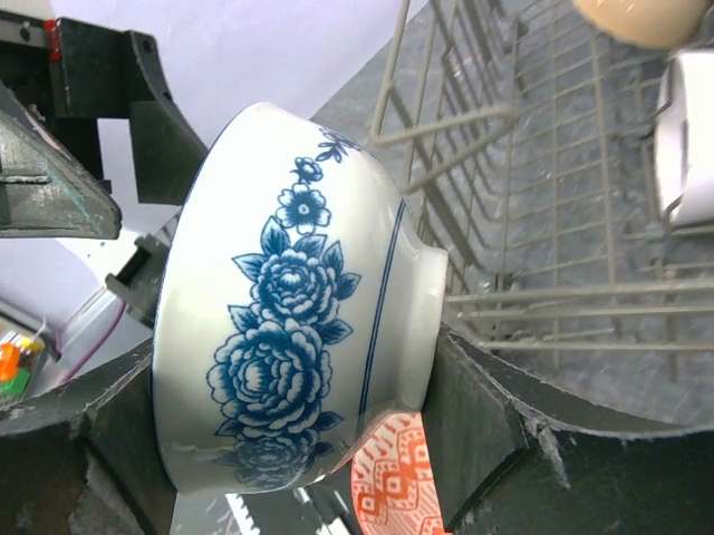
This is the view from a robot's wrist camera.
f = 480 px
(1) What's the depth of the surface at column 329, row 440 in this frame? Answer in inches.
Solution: It's 4.3 in away.
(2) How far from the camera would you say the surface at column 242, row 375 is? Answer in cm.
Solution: Its depth is about 9.6 cm.
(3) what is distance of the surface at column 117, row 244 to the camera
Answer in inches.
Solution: Approximately 17.7 in.
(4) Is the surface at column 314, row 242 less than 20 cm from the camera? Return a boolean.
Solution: true
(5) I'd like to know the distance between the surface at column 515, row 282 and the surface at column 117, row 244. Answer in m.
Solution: 0.369 m or so.
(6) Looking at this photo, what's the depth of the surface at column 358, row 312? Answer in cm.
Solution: About 10.5 cm.
